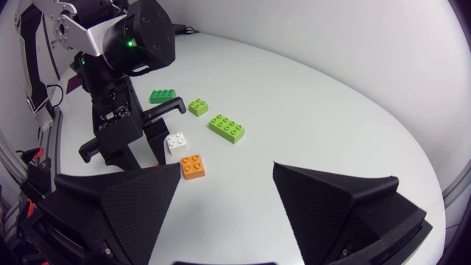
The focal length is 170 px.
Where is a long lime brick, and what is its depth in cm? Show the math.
Position in the image: (226, 126)
Opposite edges: (221, 136), (231, 120)
Span in pixels = sqrt((231 - 221)^2 + (136 - 120)^2) = 19 px
Physical span: about 3.5 cm
Distance = focal length * physical span / span in pixels = 170 * 3.5 / 19 = 31.3 cm
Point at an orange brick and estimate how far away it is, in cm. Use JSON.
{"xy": [193, 165], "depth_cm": 24.8}
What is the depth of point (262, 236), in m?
0.19
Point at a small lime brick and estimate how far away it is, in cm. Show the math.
Position in the image: (196, 107)
Opposite edges: (189, 111), (206, 103)
Span in pixels = sqrt((206 - 189)^2 + (111 - 103)^2) = 19 px
Physical span: about 4.3 cm
Distance = focal length * physical span / span in pixels = 170 * 4.3 / 19 = 38.5 cm
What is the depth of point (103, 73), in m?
0.14
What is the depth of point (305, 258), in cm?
6.2
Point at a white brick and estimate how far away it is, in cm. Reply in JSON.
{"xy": [176, 142], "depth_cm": 28.2}
